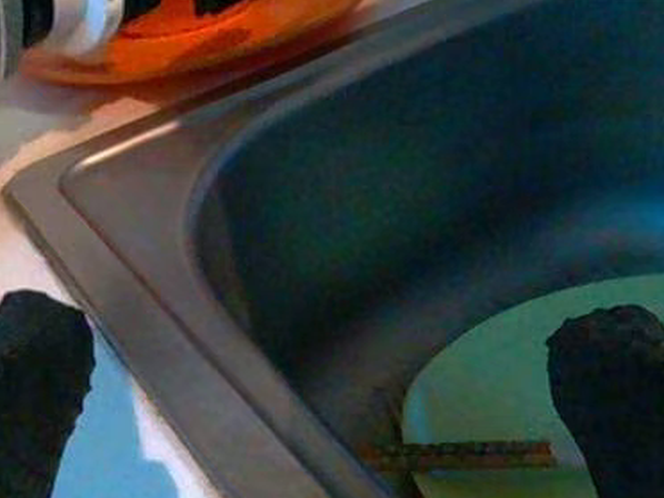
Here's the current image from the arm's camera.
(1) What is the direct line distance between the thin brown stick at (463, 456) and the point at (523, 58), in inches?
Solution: 8.4 in
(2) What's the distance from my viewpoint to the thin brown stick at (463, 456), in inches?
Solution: 12.8 in
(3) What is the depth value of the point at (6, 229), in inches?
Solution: 10.9 in
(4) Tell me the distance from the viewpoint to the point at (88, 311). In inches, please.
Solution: 8.9 in
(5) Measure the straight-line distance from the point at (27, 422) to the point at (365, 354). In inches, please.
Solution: 12.4 in
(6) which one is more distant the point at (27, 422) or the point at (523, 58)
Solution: The point at (523, 58)
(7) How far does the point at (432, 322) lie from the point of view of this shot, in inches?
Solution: 16.2 in
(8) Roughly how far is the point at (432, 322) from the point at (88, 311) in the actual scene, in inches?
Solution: 9.1 in
